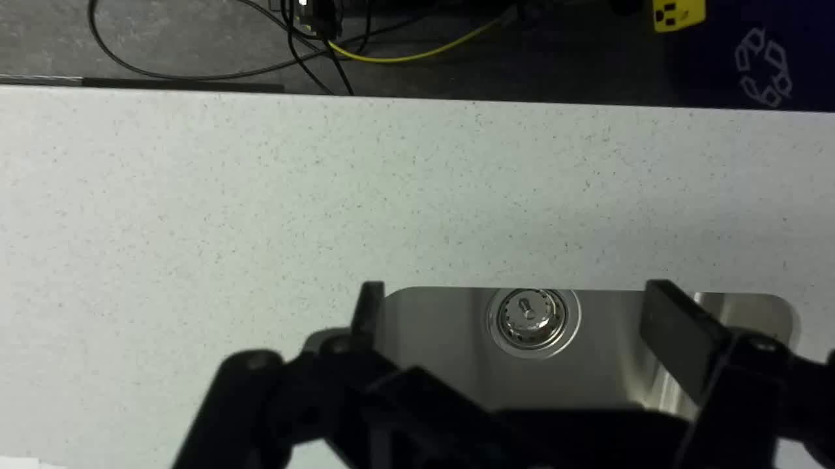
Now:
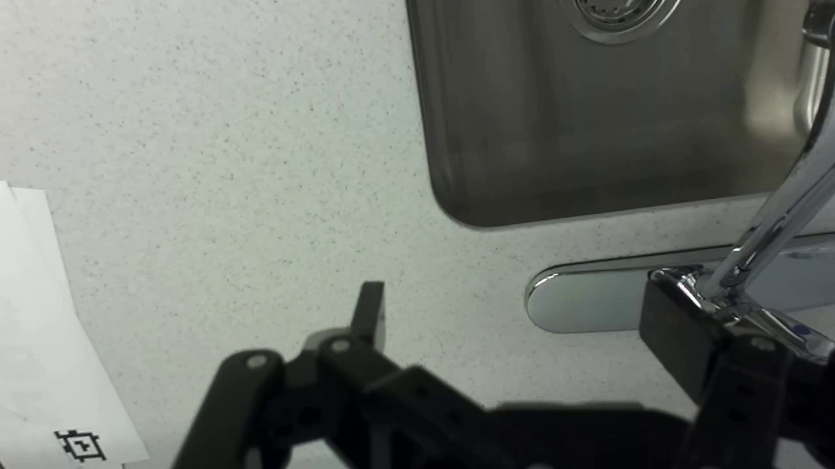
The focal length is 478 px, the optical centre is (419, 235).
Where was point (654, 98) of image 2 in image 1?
[552, 394]
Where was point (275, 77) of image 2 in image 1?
hidden
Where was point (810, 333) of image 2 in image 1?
out of view
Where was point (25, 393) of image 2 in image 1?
out of view
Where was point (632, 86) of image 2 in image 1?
[537, 384]
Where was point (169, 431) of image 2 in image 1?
out of view
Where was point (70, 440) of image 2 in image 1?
out of view
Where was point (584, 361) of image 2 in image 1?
out of view
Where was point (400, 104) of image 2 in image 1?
hidden
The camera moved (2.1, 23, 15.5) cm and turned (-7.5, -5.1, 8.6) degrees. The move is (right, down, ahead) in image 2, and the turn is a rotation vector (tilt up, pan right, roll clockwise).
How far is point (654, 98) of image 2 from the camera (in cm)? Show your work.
In image 1: (552, 394)
Lens distortion: small
Without the rotation = (552, 394) rotated by (7.5, 5.1, -8.6) degrees = (612, 306)
Disparity in y = 306 - 98 = 208 px
Pixels from centre = 306 - 235 = 71 px
Depth = (focal length * move down - pixels from centre * move ahead) / disparity = (478 * 23 - 71 * 15.5) / 208 = (10994 - 1100.5) / 208 = 9893.5 / 208 = 47.6 cm
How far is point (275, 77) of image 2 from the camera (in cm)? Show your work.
In image 1: hidden, so can't triangulate
Estimated depth ≈ 31.5 cm
